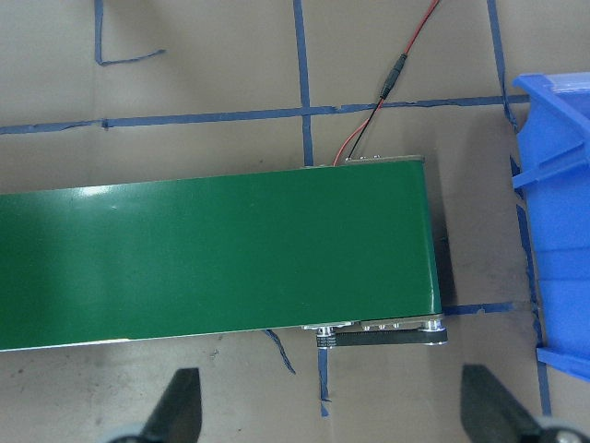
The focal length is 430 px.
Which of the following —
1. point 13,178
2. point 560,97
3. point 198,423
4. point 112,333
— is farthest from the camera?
point 13,178

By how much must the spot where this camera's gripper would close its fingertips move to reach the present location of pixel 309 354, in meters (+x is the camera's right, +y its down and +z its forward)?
(0.002, 0.088, 0.308)

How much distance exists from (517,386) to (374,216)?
25.1 centimetres

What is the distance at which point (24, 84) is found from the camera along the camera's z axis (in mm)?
507

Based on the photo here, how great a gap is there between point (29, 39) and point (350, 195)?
1.426 feet

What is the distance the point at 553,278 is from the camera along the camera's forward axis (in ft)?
1.455

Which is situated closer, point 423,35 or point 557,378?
point 557,378

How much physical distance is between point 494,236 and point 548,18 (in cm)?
27.9

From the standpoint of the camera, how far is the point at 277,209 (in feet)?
1.366

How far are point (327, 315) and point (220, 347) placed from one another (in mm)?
140

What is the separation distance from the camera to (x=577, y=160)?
376 millimetres

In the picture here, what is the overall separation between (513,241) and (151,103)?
1.461 ft

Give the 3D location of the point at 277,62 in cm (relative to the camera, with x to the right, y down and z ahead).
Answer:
(-2.3, -19.0, 51.1)

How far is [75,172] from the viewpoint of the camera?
49.4 centimetres

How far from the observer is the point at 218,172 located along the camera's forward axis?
0.495m

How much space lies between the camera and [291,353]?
1.536ft

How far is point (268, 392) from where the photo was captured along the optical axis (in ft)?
1.519

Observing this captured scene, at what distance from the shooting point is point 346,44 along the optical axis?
51.4cm

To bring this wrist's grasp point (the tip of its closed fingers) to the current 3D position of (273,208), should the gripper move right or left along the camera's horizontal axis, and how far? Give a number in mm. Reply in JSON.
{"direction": "left", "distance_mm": 35}

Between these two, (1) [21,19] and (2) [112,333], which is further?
(1) [21,19]

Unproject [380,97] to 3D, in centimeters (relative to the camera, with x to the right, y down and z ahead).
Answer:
(9.8, -14.6, 50.5)

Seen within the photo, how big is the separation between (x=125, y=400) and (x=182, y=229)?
0.205 meters

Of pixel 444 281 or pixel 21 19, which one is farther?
pixel 21 19

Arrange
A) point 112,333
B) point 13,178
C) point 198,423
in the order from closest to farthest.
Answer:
point 198,423 < point 112,333 < point 13,178

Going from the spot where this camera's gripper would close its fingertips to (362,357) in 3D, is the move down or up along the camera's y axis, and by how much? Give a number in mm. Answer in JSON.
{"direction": "down", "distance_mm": 91}

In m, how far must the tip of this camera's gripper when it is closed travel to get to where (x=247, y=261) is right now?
0.258

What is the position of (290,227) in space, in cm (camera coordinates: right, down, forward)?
(-0.6, 0.6, 41.5)
